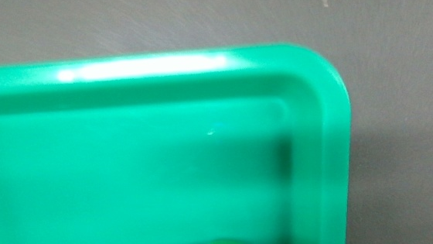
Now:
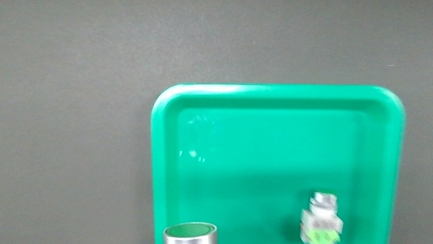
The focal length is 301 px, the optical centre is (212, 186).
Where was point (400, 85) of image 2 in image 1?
[347, 44]
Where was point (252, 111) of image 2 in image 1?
[80, 114]
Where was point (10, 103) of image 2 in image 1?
out of view
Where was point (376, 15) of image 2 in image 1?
out of view
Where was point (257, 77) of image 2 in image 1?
[78, 50]
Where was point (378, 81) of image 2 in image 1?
[305, 40]
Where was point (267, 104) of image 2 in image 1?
[93, 100]
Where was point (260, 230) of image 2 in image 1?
out of view
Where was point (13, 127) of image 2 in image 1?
out of view
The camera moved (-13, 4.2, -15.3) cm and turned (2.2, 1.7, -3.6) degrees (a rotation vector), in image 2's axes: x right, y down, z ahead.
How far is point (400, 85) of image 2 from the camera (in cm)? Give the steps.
In image 1: (347, 44)
Lens distortion: small
Without the rotation = (347, 44) rotated by (-2.2, -1.7, 3.6) degrees = (342, 68)
Shift in x = 342 - 400 = -58 px
Pixels from centre = 342 - 212 = 130 px
Depth = (focal length × move right - pixels from centre × move ahead) / shift = (301 × (-13) - 130 × (-15.3)) / (-58) = (-3913 - (-1989)) / (-58) = -1924 / (-58) = 33.2 cm
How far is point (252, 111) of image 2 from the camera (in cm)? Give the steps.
In image 1: (80, 114)
Lens distortion: small
Without the rotation = (80, 114) rotated by (-2.2, -1.7, 3.6) degrees = (75, 117)
Shift in x = 75 - 252 = -177 px
Pixels from centre = 75 - 212 = -137 px
Depth = (focal length × move right - pixels from centre × move ahead) / shift = (301 × (-13) - (-137) × (-15.3)) / (-177) = (-3913 - 2096.1) / (-177) = -6009.1 / (-177) = 33.9 cm
